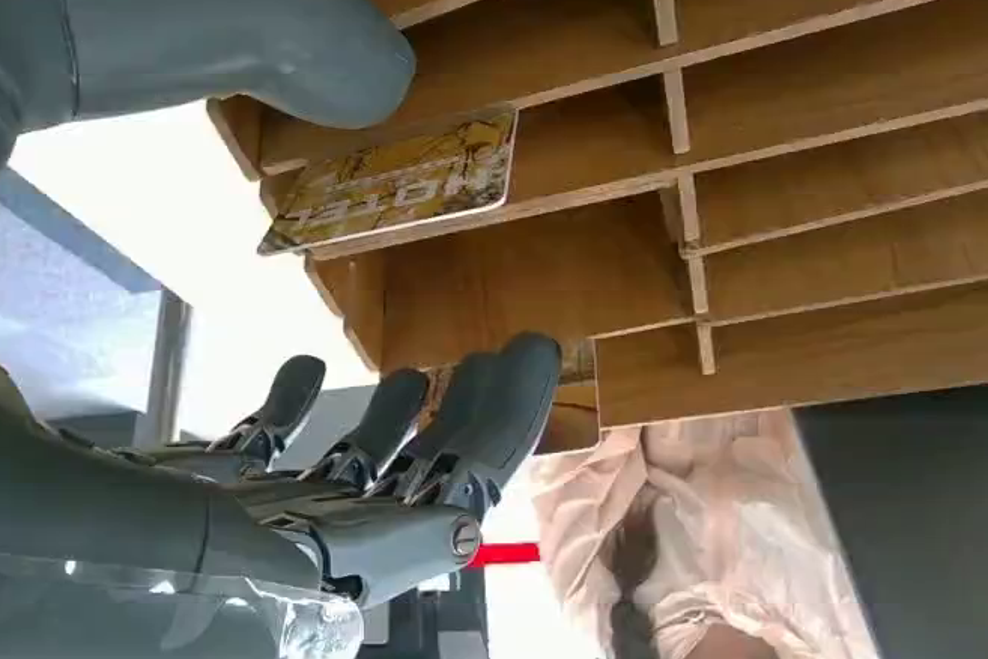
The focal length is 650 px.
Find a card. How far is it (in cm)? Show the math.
Position in the image: (394, 182)
Edges: (272, 222), (513, 152)
Apparent span = sqrt((513 - 272)^2 + (222 - 152)^2) = 251 px
True span: about 5.6 cm
Distance = focal length * true span / apparent span = 650 * 5.6 / 251 = 14.5 cm
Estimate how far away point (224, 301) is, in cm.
43.8
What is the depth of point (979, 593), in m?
0.155
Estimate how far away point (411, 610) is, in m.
1.035
